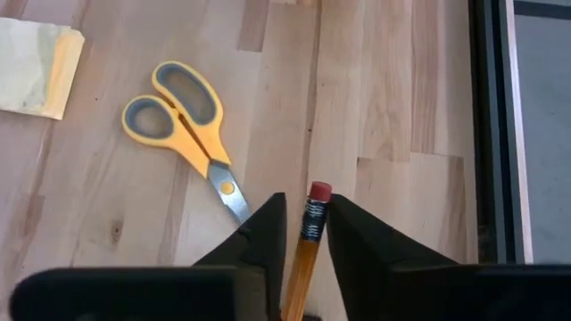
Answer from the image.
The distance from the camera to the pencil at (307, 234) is 0.10 meters.
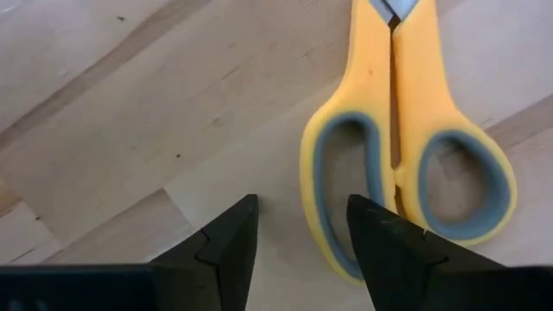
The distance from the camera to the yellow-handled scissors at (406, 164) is 0.09 meters.
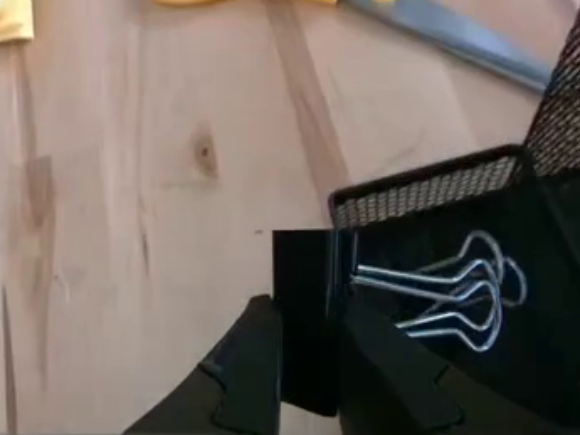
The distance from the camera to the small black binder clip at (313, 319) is 0.10 meters.
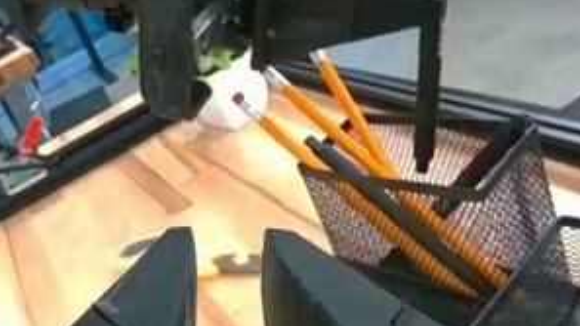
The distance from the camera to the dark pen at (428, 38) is 0.28 meters.
